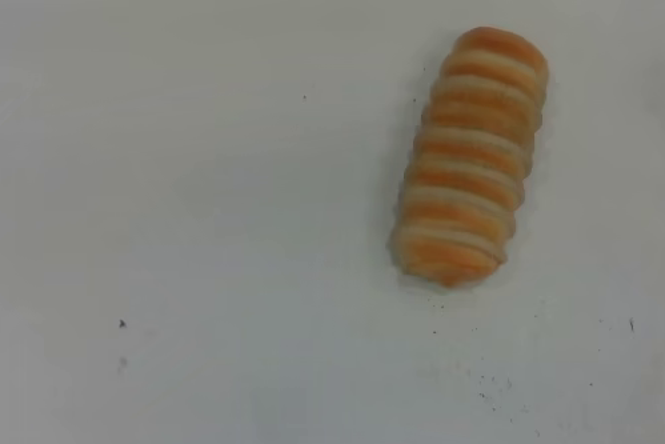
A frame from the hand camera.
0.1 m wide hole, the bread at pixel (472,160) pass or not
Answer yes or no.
Yes.
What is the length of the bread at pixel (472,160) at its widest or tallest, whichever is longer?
0.145 m end to end.
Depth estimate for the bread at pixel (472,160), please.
It's roughly 0.425 m from the lens.
